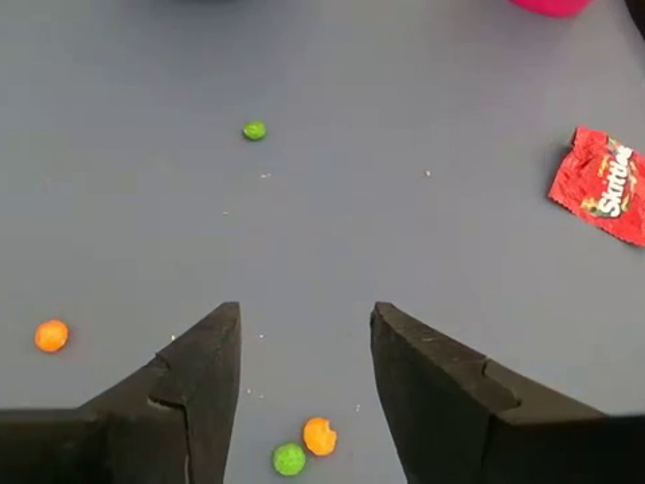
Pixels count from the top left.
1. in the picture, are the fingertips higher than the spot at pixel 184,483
yes
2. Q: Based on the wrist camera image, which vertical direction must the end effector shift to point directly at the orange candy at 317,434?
down
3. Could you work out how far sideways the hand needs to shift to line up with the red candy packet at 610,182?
right by 229 millimeters
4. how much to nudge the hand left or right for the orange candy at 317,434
right by 12 millimeters
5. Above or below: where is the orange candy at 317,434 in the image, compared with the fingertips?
below
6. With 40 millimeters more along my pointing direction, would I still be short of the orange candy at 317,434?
yes
